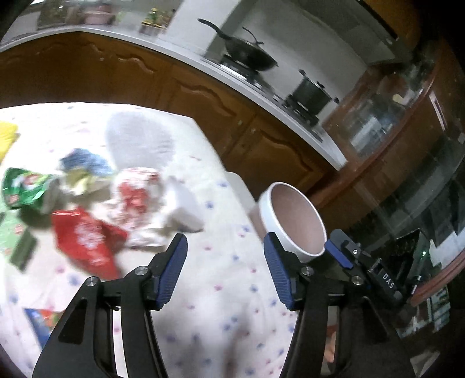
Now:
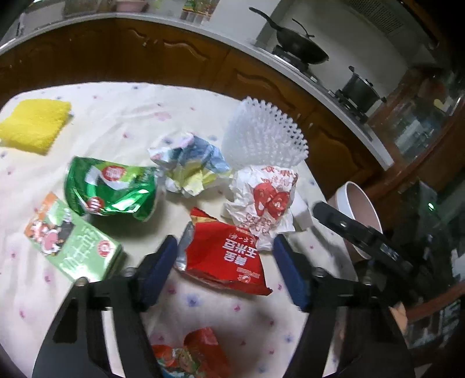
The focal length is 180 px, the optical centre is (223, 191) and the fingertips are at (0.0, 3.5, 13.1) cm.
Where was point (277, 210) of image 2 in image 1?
[136, 206]
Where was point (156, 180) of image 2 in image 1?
[49, 183]
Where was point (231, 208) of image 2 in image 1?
[106, 205]
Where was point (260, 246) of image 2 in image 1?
[130, 241]
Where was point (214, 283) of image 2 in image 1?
[83, 264]
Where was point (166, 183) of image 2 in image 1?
[61, 185]
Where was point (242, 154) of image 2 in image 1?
[121, 159]
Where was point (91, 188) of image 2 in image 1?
[14, 190]
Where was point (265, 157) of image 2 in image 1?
[137, 160]
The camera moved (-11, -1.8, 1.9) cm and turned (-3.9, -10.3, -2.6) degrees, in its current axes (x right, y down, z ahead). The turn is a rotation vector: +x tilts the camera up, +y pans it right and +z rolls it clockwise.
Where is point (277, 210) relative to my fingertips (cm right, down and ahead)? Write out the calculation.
In image 1: (136, 206)
Lens distortion: too large to triangulate
Depth ~ 16.7 cm
Right of the camera ~ 5.2 cm
Down from the camera ~ 1.9 cm
From the fingertips = (right, down, depth) - fingertips = (5.2, 1.9, 16.7) - (0.0, 3.5, 13.1) = (5.2, -1.6, 3.6) cm
Between the fingers? no
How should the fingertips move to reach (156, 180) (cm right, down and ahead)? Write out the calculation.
In image 1: (49, 183)
Lens distortion: too large to triangulate
Depth ~ 13.6 cm
Right of the camera ~ -5.3 cm
Down from the camera ~ -0.9 cm
From the fingertips = (right, down, depth) - fingertips = (-5.3, -0.9, 13.6) - (0.0, 3.5, 13.1) = (-5.3, -4.4, 0.5) cm
Between the fingers? no
